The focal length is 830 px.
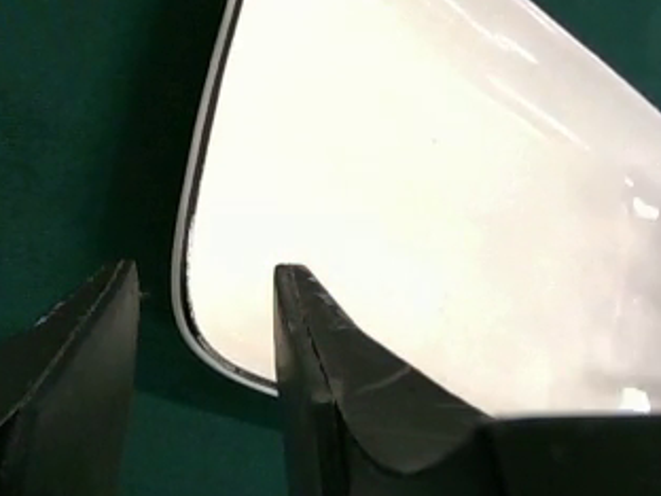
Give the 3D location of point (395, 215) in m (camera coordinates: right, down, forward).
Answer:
(0.020, -0.011, 0.263)

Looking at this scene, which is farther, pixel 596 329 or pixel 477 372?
pixel 596 329

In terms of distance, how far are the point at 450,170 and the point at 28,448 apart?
0.221 m

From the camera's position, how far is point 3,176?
18.6 centimetres

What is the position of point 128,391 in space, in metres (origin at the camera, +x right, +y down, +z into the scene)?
(-0.035, 0.025, 0.144)

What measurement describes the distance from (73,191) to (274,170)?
5.8 cm

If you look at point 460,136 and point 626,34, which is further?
point 626,34

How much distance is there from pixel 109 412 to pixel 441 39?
195 millimetres

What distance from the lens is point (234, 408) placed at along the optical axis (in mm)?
226

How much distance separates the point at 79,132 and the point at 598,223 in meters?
0.221

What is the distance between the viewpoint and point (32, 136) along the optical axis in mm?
193

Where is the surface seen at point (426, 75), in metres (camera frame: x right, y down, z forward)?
(0.032, -0.057, 0.277)

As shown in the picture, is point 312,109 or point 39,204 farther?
point 312,109

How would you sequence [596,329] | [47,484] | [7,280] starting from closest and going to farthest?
[47,484] < [7,280] < [596,329]

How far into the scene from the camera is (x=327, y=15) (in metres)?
0.244

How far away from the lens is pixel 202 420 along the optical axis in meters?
0.219

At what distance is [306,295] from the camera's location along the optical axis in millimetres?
126

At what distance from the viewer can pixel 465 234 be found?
286 millimetres

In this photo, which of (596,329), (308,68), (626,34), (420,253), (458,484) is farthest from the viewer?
(626,34)

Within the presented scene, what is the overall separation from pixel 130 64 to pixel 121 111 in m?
0.013

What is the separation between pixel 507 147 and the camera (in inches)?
12.01

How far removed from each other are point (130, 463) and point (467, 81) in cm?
17.1

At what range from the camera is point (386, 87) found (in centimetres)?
26.4
